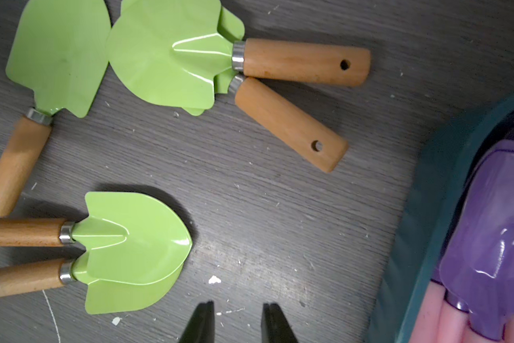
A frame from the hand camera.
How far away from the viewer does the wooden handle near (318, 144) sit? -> around 16.3 centimetres
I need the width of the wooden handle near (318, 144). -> around 2.2 centimetres
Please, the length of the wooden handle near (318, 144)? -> around 7.8 centimetres
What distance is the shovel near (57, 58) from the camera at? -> around 21.8 centimetres
